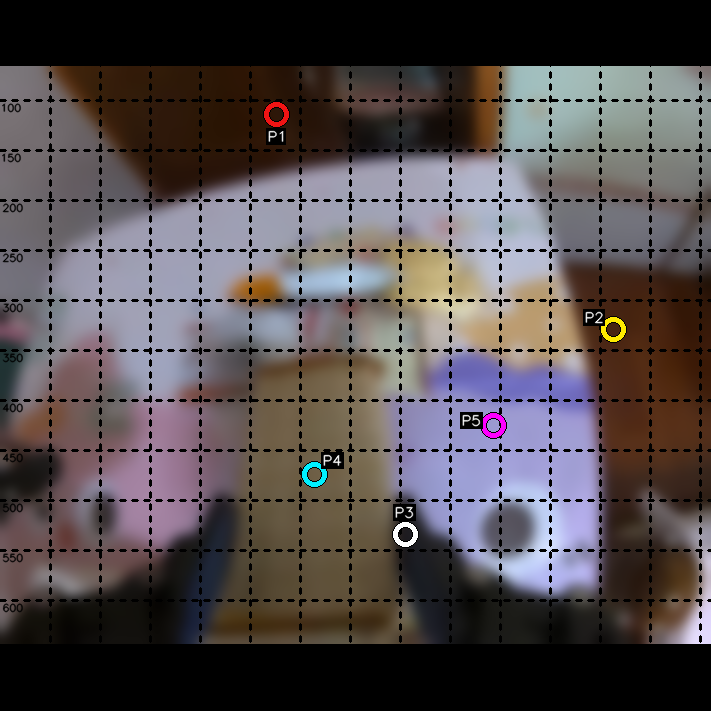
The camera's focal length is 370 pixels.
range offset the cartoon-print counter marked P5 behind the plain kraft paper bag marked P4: 5.0 inches
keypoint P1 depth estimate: 43.9 inches
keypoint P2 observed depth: 37.4 inches
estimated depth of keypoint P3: 3.8 inches
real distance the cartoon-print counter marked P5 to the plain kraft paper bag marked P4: 6.7 inches
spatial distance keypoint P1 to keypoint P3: 55.4 inches
